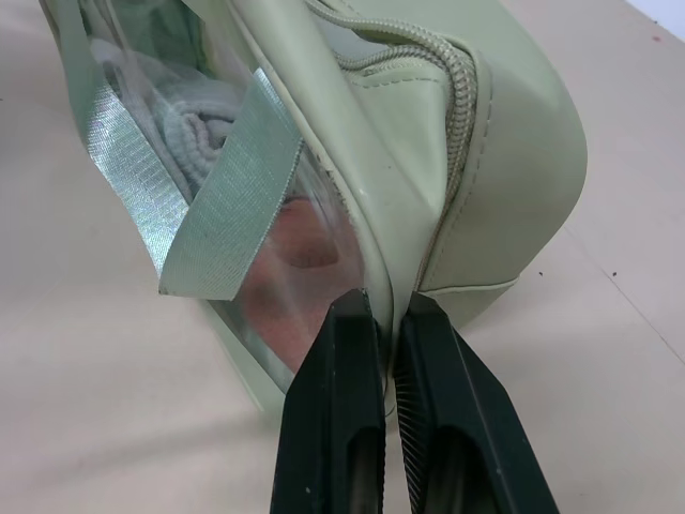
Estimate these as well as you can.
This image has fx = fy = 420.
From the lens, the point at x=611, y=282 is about 10.4 in away.
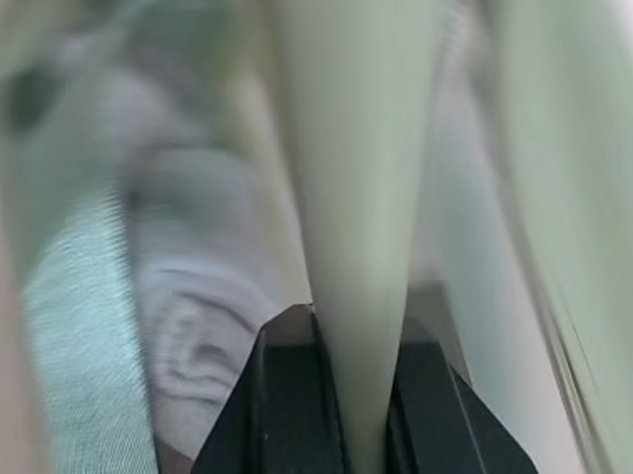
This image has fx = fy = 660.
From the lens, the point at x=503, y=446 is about 2.7 in away.
